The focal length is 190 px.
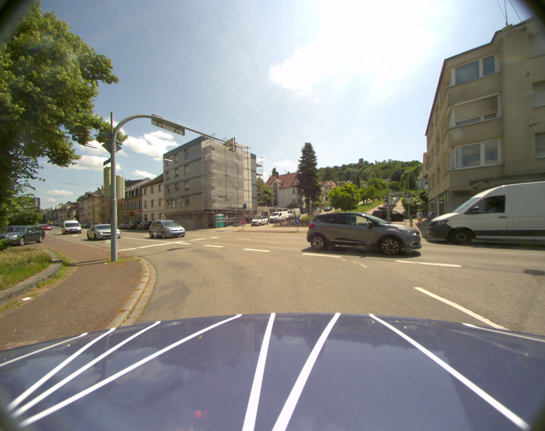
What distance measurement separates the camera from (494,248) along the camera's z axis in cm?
778

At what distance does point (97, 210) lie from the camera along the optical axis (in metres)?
73.7

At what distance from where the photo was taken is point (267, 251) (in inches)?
353

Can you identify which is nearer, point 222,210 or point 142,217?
point 222,210

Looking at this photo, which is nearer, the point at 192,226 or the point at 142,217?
the point at 192,226

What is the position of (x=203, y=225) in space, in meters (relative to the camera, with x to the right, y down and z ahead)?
(-12.11, 1.39, 32.91)

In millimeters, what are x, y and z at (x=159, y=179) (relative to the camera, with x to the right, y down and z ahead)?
(-26236, -8735, 43842)

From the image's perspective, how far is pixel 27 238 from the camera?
14110 millimetres

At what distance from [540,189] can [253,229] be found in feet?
69.3

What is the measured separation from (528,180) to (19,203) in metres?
25.2

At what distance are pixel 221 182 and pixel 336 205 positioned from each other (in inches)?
857

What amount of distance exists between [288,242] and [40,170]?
12747 mm

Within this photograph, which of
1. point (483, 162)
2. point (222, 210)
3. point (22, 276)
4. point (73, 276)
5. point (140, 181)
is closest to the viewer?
point (22, 276)

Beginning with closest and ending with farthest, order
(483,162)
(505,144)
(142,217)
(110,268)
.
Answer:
1. (110,268)
2. (505,144)
3. (483,162)
4. (142,217)

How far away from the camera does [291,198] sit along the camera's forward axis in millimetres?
58829

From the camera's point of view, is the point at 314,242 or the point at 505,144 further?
the point at 505,144

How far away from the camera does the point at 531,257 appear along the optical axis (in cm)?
614

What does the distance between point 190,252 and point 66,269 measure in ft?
13.9

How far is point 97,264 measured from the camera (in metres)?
7.20

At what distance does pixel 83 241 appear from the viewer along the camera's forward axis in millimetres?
17604

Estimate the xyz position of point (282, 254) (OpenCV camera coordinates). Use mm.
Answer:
(382, 1555, 8067)

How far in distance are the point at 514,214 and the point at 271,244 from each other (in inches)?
413

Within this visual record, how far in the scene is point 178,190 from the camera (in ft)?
116
